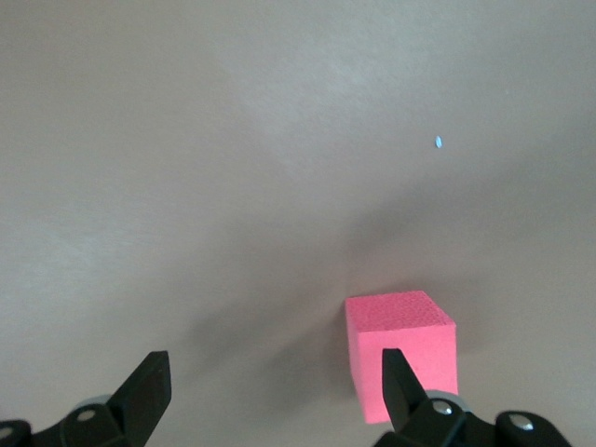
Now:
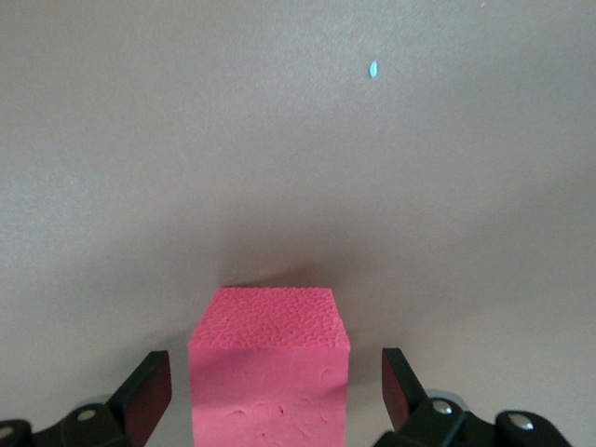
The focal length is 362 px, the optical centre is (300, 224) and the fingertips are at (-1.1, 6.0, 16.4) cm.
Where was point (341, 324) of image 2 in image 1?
[442, 312]
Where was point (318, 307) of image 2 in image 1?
[422, 303]
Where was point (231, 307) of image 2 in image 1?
[365, 309]
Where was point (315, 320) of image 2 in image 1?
[425, 311]
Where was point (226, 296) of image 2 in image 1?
[356, 303]
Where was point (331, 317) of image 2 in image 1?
[434, 308]
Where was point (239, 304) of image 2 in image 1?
[369, 307]
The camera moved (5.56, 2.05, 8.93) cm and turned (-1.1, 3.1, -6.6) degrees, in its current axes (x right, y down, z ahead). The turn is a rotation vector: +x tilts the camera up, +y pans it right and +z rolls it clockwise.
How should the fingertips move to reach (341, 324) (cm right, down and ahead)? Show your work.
Match in image 1: (442, 312)
Lens distortion: small
With the camera's turn undone = (442, 312) rotated by (1.1, -3.1, 6.6) degrees = (409, 317)
Shift in x = 409 − 341 = 68 px
Pixels from centre = 409 − 300 = 109 px
Depth = (focal length × move right − pixels from centre × move ahead) ÷ shift = (362 × 5.56 − 109 × 8.93) ÷ 68 = (2012.72 − 973.37) ÷ 68 = 1039.35 ÷ 68 = 15.3 cm
Right of the camera = (x − centre x) × depth ÷ focal length = (341 − 300) × 15.3 ÷ 362 = 1.7 cm
Down from the camera = (y − centre y) × depth ÷ focal length = (324 − 224) × 15.3 ÷ 362 = 4.2 cm
Offset = (right, down, depth) − fingertips = (1.7, 4.2, 15.3) − (-1.1, 6.0, 16.4) = (2.8, -1.8, -1.1) cm
Is that point where the fingertips would close? no
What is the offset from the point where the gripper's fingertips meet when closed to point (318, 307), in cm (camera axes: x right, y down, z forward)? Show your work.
Match in image 1: (422, 303)
Lens distortion: small
With the camera's turn undone = (422, 303) rotated by (1.1, -3.1, 6.6) degrees = (391, 307)
Shift in x = 391 − 318 = 73 px
Pixels from centre = 391 − 300 = 91 px
Depth = (focal length × move right − pixels from centre × move ahead) ÷ shift = (362 × 5.56 − 91 × 8.93) ÷ 73 = (2012.72 − 812.63) ÷ 73 = 1200.09 ÷ 73 = 16.4 cm
Right of the camera = (x − centre x) × depth ÷ focal length = (318 − 300) × 16.4 ÷ 362 = 0.8 cm
Down from the camera = (y − centre y) × depth ÷ focal length = (307 − 224) × 16.4 ÷ 362 = 3.8 cm
Offset = (right, down, depth) − fingertips = (0.8, 3.8, 16.4) − (-1.1, 6.0, 16.4) = (1.9, -2.2, 0.0) cm
Is that point where the fingertips would close? no
